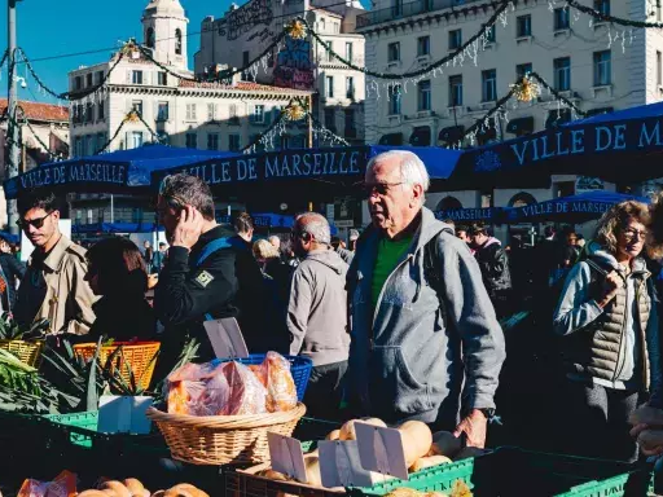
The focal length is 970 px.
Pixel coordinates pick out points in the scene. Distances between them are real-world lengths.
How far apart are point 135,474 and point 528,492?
1159 mm

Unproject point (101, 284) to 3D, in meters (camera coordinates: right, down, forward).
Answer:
(-1.15, 0.18, 4.86)

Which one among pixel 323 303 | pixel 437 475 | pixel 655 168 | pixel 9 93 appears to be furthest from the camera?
pixel 9 93

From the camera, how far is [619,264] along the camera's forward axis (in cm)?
500

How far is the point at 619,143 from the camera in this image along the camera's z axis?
20.5 feet

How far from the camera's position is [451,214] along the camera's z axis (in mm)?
22492

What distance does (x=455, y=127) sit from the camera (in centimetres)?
4276

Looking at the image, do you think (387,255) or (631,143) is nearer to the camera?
(387,255)

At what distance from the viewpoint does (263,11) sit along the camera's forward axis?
63.6m

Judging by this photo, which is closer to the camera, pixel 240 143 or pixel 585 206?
pixel 585 206

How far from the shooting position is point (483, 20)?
4487 cm

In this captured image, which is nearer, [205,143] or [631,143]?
[631,143]

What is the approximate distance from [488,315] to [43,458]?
155 cm

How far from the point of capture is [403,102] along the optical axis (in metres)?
47.2

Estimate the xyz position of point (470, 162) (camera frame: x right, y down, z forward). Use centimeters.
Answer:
(112, -69, 790)

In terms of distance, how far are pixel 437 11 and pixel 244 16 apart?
22.0 metres

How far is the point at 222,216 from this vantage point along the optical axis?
13665 millimetres

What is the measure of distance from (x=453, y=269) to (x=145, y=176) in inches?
249

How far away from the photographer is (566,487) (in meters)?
2.58

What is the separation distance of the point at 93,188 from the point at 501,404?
5427 millimetres

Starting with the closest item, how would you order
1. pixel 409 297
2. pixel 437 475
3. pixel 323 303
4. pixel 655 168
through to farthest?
pixel 437 475
pixel 409 297
pixel 323 303
pixel 655 168

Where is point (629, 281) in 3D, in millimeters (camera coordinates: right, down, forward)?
(1527, 169, 5033)

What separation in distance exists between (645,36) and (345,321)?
3706 centimetres
